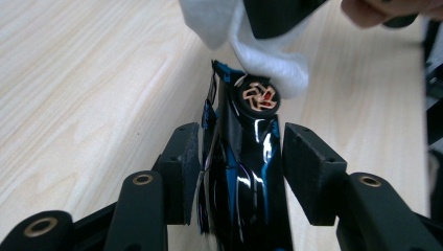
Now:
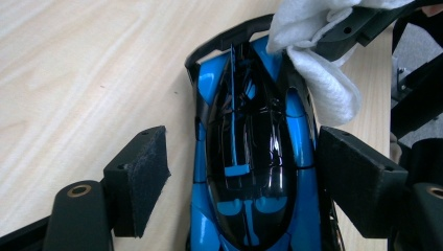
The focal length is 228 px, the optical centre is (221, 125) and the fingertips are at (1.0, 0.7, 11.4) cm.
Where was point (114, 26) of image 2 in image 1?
[144, 71]
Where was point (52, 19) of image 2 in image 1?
[89, 70]
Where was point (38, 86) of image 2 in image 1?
[83, 137]
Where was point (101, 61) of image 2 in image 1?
[136, 107]
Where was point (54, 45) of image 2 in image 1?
[94, 96]
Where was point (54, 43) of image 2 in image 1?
[93, 94]
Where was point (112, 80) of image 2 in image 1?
[147, 126]
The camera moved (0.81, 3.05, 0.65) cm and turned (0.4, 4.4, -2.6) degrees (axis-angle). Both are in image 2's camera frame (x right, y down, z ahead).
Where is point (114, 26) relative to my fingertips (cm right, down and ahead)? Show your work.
In image 1: (144, 71)
Lens distortion: small
Corrected for the turn = (144, 71) rotated by (-0.4, -4.4, 2.6) degrees = (127, 67)
Parallax in y = 67 − 26 = 41 px
Pixels from centre = 67 − 125 = -58 px
Depth = (focal length × move down − pixels from centre × move ahead) / parallax = (228 × 3.05 − (-58) × 0.65) / 41 = (695.4 − (-37.7)) / 41 = 733.1 / 41 = 17.9 cm
Right of the camera ≈ -8.5 cm
Down from the camera ≈ -7.9 cm
Offset = (right, down, depth) − fingertips = (-8.5, -7.9, 17.9) − (1.0, 0.7, 11.4) = (-9.5, -8.6, 6.5) cm
Between the fingers? no
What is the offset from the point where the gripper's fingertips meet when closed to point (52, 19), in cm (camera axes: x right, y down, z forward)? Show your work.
In image 1: (89, 70)
Lens distortion: small
Corrected for the turn = (89, 70) rotated by (-0.4, -4.4, 2.6) degrees = (68, 62)
Parallax in y = 62 − 19 = 43 px
Pixels from centre = 62 − 125 = -63 px
Depth = (focal length × move down − pixels from centre × move ahead) / parallax = (228 × 3.05 − (-63) × 0.65) / 43 = (695.4 − (-40.95)) / 43 = 736.35 / 43 = 17.1 cm
Right of the camera ≈ -12.8 cm
Down from the camera ≈ -8.1 cm
Offset = (right, down, depth) − fingertips = (-12.8, -8.1, 17.1) − (1.0, 0.7, 11.4) = (-13.8, -8.8, 5.7) cm
Between the fingers? no
